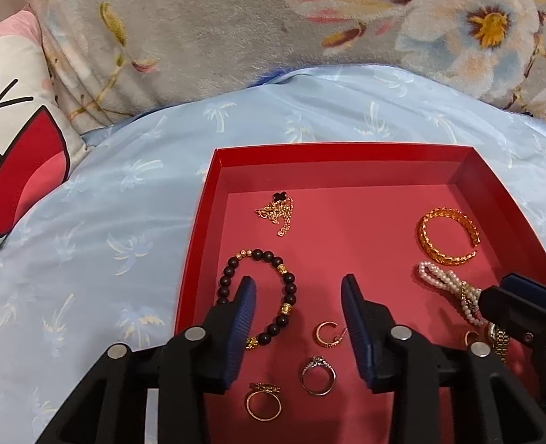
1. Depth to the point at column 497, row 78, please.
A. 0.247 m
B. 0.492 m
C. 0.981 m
A
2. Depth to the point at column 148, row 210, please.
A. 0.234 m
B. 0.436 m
A
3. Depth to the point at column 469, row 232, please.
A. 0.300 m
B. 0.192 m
B
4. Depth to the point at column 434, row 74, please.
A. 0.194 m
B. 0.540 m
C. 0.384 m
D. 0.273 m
D
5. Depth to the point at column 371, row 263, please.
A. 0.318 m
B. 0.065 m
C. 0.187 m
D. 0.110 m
C
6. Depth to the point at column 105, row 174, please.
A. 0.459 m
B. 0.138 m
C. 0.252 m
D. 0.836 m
C
